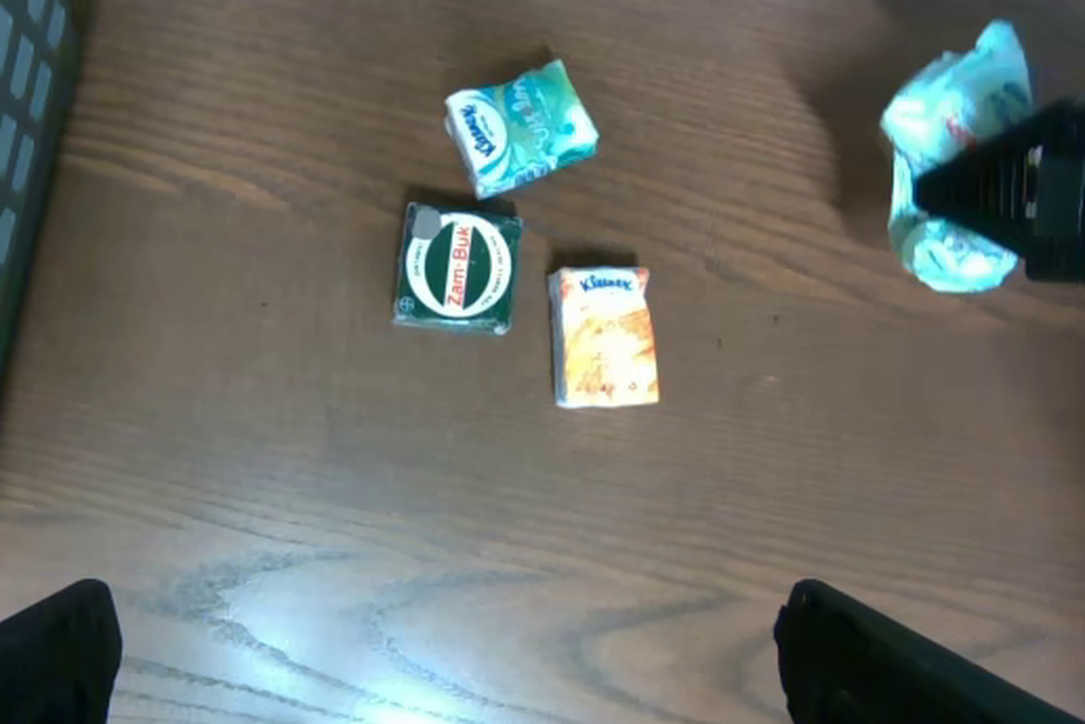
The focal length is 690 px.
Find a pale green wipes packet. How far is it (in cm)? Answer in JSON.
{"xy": [518, 125], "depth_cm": 35.7}
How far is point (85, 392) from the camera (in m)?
0.362
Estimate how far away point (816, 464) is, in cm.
39.7
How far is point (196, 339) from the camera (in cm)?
36.9
